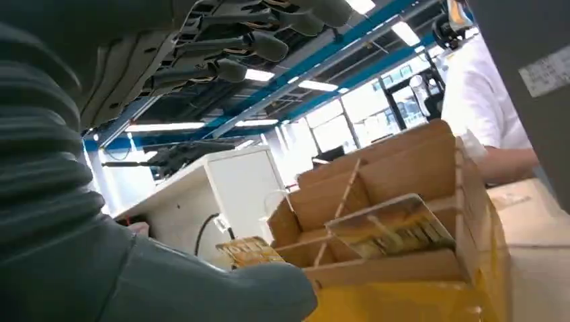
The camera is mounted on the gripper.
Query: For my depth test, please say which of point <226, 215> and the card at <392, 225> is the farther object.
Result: point <226, 215>
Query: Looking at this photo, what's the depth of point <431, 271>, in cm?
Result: 16.0
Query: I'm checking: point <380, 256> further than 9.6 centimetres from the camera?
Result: yes
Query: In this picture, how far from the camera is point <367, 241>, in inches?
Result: 6.7
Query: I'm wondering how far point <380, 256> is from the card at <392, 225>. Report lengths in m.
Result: 0.032
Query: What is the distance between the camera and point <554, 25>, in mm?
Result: 243
